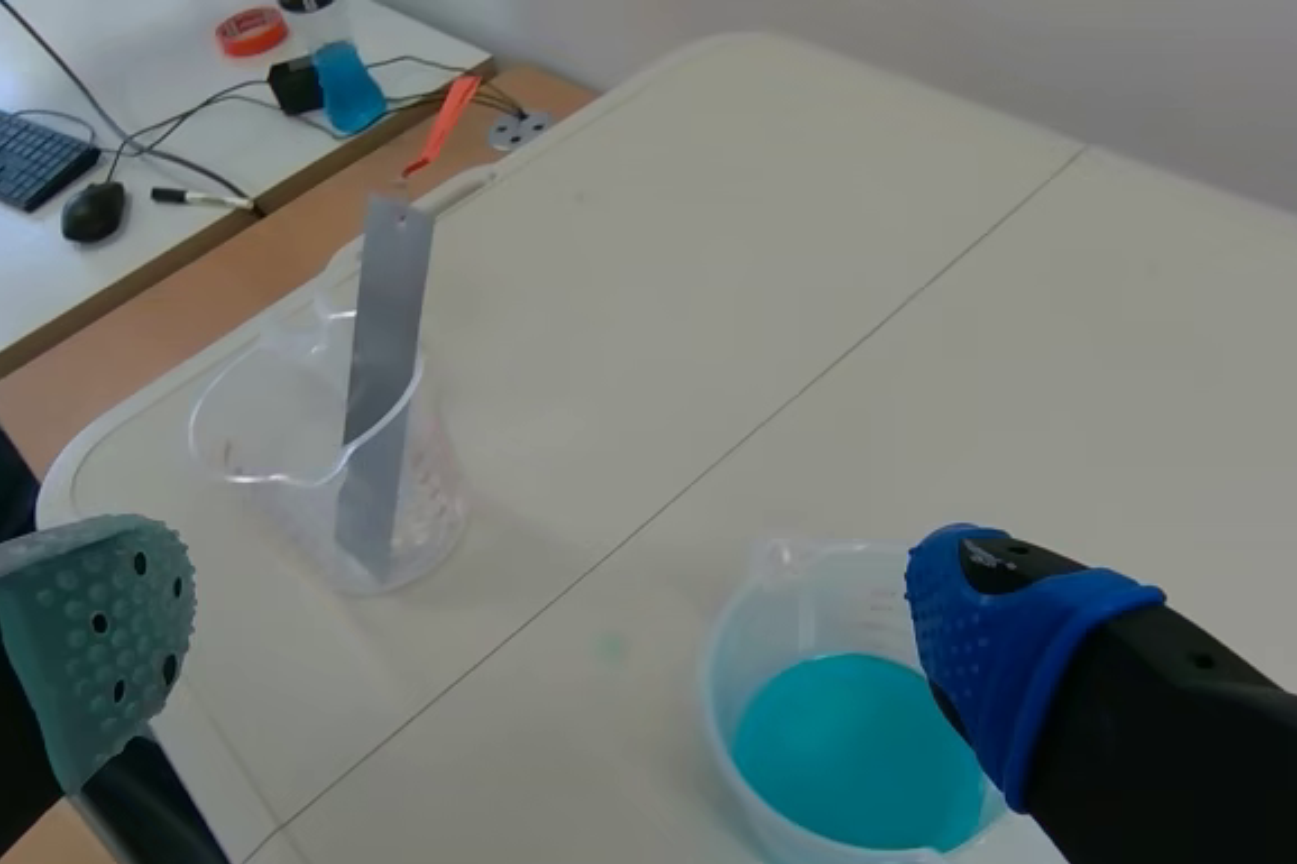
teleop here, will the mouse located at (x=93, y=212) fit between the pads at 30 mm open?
No.

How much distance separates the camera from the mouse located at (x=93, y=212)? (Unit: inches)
Approximately 37.5 in.

